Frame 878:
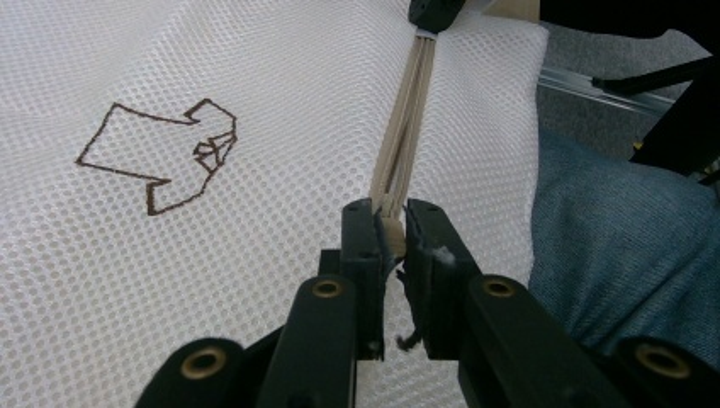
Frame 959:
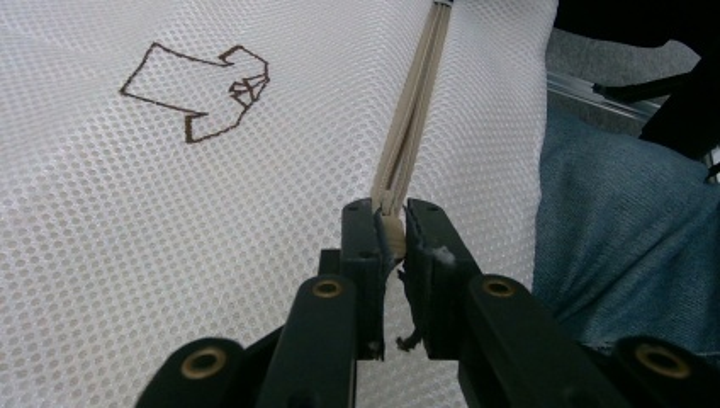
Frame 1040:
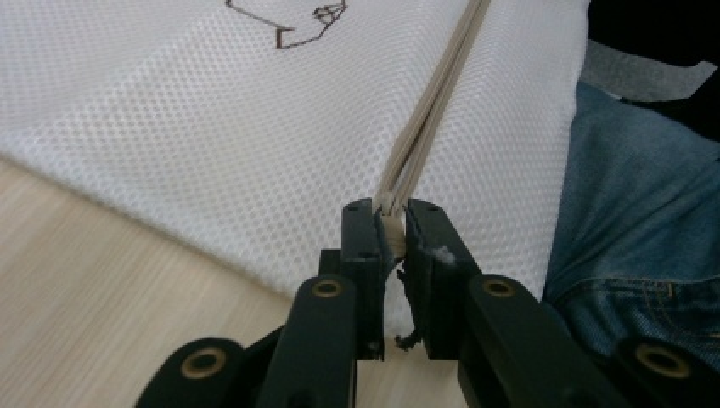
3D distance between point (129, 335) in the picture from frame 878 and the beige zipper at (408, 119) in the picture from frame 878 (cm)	15
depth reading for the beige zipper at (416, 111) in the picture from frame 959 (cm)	18
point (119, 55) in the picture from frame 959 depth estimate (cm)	19
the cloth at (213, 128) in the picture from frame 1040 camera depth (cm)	17
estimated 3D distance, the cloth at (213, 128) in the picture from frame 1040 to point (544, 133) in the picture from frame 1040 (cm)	17
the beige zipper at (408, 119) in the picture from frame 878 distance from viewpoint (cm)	18
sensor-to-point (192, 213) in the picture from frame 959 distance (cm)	16
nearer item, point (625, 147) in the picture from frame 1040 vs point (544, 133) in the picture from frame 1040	point (544, 133) in the picture from frame 1040
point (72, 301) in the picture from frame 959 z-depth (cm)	13
